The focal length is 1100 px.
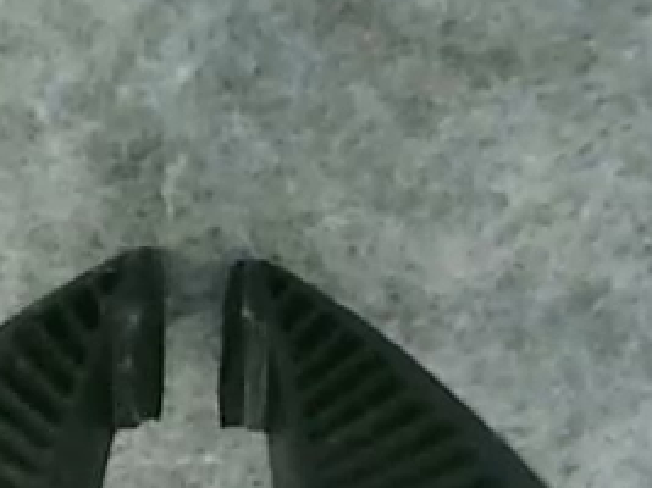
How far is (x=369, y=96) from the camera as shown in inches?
4.42

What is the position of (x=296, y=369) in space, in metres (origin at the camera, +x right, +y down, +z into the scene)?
(-0.003, 0.012, 0.107)

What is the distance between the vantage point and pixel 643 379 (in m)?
0.132

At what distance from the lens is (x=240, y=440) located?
0.133 meters

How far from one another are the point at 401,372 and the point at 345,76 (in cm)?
3.0

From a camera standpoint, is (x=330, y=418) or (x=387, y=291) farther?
(x=387, y=291)

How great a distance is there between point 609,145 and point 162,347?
0.052 m

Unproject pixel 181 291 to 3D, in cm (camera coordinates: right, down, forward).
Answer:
(-1.6, 0.5, 12.2)

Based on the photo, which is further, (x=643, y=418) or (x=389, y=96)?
(x=643, y=418)

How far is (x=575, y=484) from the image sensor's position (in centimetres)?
13.9

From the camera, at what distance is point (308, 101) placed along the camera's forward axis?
0.112m

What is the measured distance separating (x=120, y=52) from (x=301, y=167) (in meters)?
0.022

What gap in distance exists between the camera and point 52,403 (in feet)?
0.334

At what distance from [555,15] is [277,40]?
2.8 centimetres

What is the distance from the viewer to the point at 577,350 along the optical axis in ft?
0.424

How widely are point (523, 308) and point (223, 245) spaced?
3.4cm

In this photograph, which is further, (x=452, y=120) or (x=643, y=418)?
(x=643, y=418)

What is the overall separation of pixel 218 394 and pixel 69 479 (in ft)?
0.106

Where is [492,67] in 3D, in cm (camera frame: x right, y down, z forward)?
(1.7, -1.8, 11.2)

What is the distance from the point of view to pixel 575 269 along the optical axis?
0.407 feet

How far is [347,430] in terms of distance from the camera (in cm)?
10.1
